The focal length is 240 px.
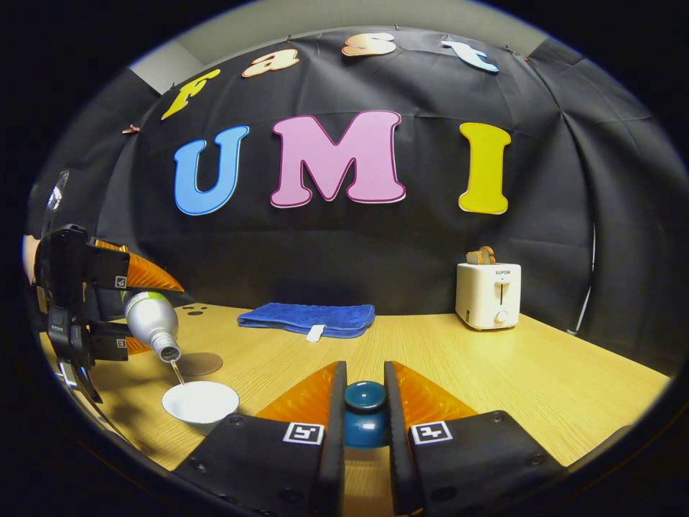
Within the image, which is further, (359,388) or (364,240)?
(364,240)

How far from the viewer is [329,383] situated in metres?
0.110

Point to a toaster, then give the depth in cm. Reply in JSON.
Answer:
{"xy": [488, 294], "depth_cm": 41.9}

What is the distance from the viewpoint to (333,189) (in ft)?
2.020

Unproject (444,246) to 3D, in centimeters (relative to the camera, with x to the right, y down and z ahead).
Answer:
(28.2, -3.9, 60.4)

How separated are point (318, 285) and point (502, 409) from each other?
23.46 inches

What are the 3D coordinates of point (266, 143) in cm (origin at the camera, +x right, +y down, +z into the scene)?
(-25.2, -40.8, 61.3)

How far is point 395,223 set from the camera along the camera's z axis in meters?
0.613

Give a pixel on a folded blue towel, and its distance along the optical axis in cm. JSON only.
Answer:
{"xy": [305, 318], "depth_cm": 59.6}

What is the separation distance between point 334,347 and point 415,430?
412mm

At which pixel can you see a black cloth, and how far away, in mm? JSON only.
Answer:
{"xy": [362, 251], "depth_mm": 646}

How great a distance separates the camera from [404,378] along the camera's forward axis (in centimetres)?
11.1

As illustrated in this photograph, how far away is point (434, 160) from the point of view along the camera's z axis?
1.807 feet

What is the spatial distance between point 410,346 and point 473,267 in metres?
0.249

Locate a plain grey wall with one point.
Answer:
[334, 14]

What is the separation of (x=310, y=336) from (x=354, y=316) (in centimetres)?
14.6

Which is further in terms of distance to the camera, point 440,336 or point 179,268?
point 179,268

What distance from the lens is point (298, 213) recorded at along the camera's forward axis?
2.123 feet

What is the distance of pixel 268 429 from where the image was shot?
0.059 meters

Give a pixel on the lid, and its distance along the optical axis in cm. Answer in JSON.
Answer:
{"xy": [364, 413], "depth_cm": 8.9}

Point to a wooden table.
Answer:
(549,373)

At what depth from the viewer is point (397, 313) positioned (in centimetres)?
66.9

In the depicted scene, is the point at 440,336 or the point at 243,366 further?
the point at 440,336
